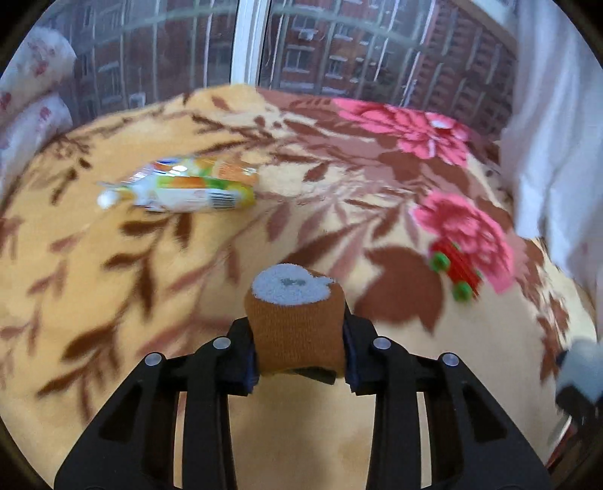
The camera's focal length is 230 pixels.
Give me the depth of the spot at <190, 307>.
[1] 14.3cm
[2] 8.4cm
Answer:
1
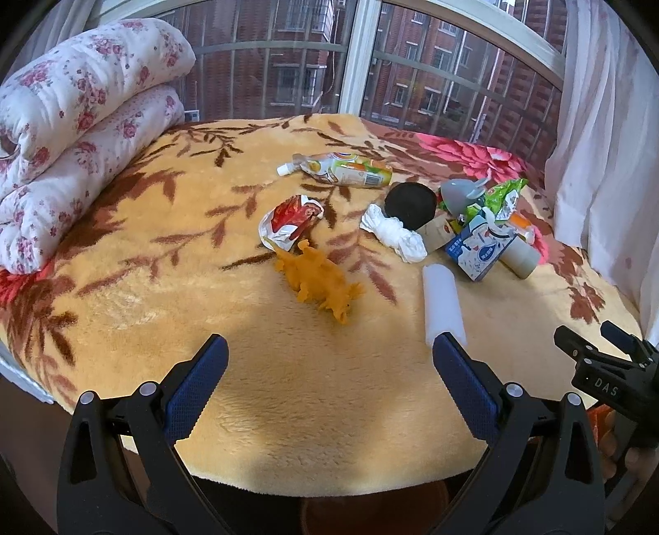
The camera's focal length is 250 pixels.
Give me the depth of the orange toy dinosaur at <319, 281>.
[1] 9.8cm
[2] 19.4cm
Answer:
2
